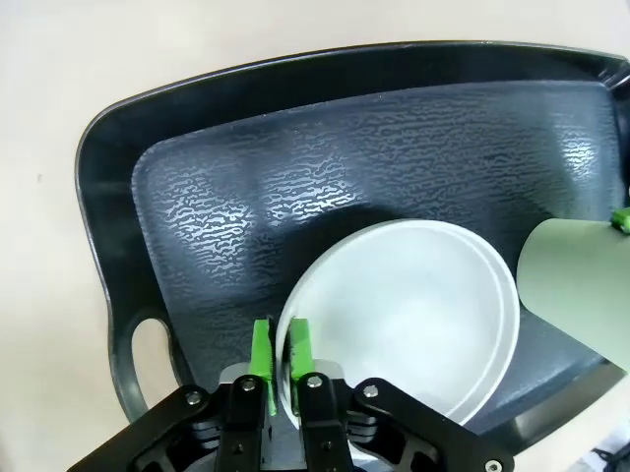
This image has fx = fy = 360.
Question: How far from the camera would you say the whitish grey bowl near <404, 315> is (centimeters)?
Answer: 17.6 cm

